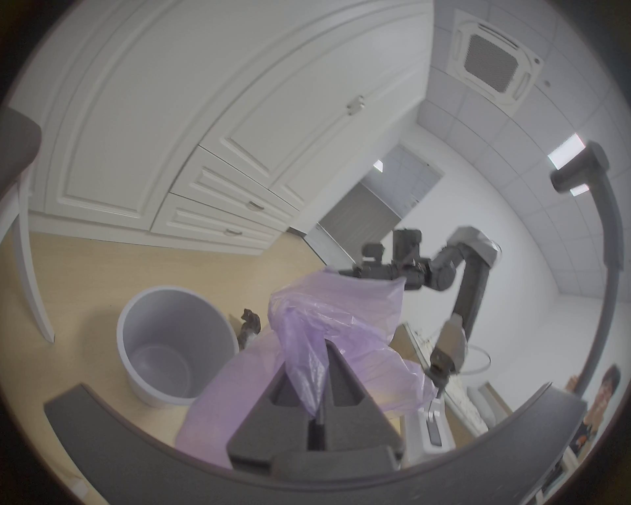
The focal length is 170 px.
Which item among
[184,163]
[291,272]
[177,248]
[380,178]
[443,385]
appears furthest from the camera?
[380,178]

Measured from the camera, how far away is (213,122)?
1.238ft

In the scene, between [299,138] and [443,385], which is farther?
[299,138]

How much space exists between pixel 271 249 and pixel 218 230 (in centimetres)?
77.5

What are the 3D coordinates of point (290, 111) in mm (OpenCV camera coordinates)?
(-90, -522, 513)

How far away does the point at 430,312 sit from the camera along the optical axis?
82.01 inches

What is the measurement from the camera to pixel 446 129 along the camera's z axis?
5.944ft

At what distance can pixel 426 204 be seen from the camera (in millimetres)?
2206

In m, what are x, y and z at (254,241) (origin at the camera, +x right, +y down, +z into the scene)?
(-0.381, -0.074, 1.033)

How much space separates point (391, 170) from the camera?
4.324 meters

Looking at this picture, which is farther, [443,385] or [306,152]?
[306,152]

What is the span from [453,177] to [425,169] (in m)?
1.293

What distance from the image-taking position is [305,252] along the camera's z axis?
2.376m

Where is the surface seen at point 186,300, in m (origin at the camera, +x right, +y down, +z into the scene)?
(-0.280, 0.103, 0.311)

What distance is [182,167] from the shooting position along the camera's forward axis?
16.26 inches

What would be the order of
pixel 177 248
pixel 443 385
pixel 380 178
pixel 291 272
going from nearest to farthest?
pixel 443 385, pixel 177 248, pixel 291 272, pixel 380 178

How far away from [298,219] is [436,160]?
2399 mm

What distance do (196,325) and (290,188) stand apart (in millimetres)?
769

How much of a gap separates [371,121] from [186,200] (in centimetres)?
103.0

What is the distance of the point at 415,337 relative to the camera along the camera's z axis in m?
1.725

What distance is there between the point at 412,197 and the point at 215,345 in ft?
18.124

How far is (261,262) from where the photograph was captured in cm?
118.5

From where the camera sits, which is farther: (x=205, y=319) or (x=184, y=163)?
(x=184, y=163)
